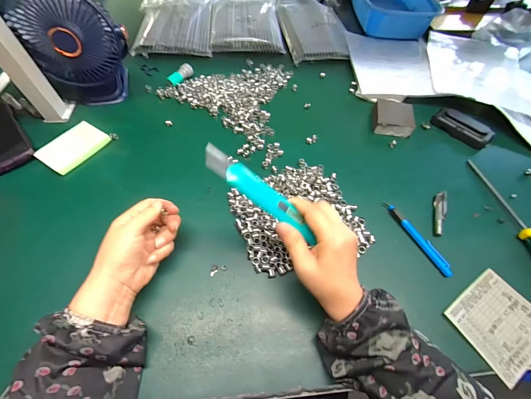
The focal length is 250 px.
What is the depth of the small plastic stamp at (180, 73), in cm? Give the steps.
Edges: (171, 83), (191, 66)
True size parallel to the image plane ≈ 5.6 cm
Apparent size = √((191 - 171)² + (83 - 66)²) = 26 px
Depth = focal length × true size / apparent size = 250 × 5.6 / 26 = 53.8 cm
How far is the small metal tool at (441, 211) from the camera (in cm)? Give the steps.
Edges: (439, 192), (440, 236)
True size parallel to the image plane ≈ 6.8 cm
Apparent size = √((440 - 439)² + (236 - 192)²) = 44 px
Depth = focal length × true size / apparent size = 250 × 6.8 / 44 = 38.6 cm
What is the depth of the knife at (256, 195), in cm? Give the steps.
Edges: (205, 151), (314, 236)
True size parallel to the image plane ≈ 14.0 cm
Apparent size = √((314 - 205)² + (236 - 151)²) = 138 px
Depth = focal length × true size / apparent size = 250 × 14.0 / 138 = 25.4 cm
